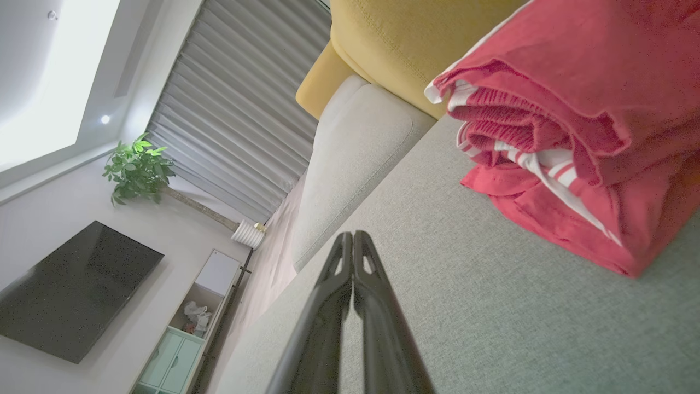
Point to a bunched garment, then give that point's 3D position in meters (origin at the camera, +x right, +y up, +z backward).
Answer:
(580, 137), at (0.103, 0.036, -0.117)

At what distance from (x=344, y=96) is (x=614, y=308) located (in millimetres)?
2022

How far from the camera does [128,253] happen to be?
2611mm

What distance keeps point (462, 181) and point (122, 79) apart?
439.7 centimetres

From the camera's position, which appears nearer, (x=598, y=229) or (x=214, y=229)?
(x=598, y=229)

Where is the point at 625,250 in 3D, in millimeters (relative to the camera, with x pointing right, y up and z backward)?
(138, -16, -129)

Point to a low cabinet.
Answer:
(191,328)

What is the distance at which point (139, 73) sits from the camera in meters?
3.304

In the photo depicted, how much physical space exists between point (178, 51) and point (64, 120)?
146.0cm

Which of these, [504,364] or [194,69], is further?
[194,69]

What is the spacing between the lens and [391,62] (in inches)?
20.33

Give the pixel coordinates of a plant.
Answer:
[137, 169]

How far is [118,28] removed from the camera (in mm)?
2603

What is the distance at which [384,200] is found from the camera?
1.323ft

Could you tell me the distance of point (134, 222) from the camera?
9.777 feet

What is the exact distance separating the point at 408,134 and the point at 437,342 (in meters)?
0.509

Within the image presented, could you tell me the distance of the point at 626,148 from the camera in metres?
0.106

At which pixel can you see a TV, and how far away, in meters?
[71,290], 2.103 meters

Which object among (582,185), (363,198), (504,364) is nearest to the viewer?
(582,185)

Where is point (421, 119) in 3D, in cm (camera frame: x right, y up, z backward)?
(16.8, 23.3, -63.2)

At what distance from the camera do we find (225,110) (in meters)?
3.601
